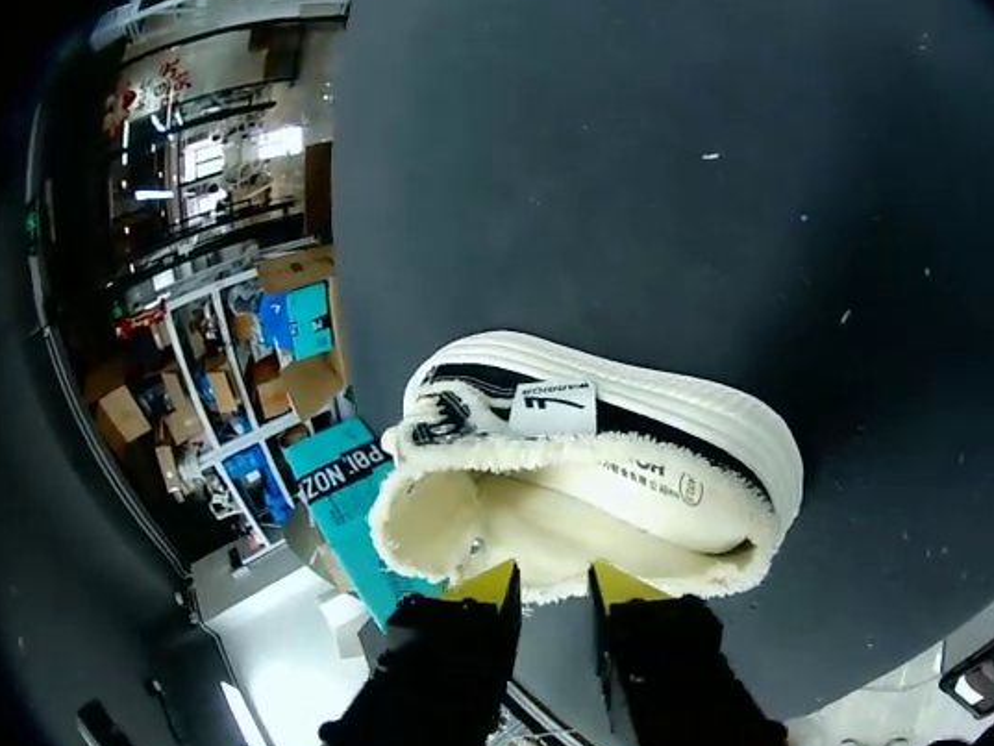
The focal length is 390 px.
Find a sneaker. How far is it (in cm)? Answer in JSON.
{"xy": [602, 497], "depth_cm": 18.4}
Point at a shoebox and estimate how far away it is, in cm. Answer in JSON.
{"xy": [339, 467], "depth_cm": 50.4}
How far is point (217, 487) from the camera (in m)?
2.404
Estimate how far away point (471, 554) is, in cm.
18.4
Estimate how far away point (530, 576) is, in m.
0.175
